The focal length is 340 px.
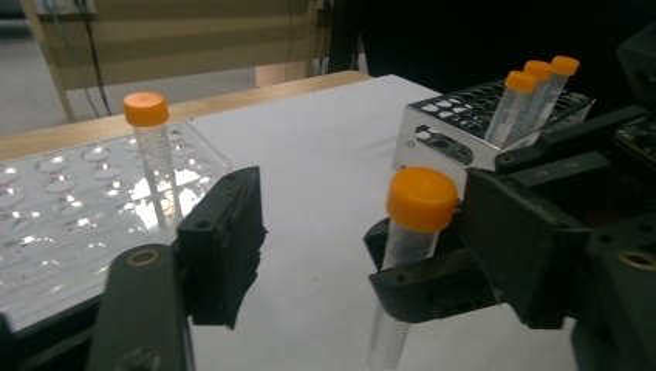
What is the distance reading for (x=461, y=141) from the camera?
29.9 cm

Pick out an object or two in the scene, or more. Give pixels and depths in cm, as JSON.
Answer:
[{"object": "handed tube", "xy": [415, 232], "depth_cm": 10.8}]

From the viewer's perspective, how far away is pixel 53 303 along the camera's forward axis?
0.194 metres

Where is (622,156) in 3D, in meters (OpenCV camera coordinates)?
(0.103, -0.010, 0.116)

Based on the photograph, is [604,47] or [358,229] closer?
[358,229]

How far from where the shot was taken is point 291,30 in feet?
5.600

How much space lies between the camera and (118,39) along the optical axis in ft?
4.225

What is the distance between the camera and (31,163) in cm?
20.3

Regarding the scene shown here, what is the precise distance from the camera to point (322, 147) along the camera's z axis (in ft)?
1.307

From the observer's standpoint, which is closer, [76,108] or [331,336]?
[331,336]

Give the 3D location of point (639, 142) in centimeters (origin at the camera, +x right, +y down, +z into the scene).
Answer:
(10.7, -1.5, 11.4)

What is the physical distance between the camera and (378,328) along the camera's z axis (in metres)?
0.137

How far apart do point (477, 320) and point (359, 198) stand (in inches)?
5.67

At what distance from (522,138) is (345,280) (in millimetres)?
200

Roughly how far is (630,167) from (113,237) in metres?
0.247

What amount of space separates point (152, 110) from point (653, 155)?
0.208 m

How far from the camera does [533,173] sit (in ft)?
0.419

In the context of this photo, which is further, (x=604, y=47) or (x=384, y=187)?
(x=604, y=47)
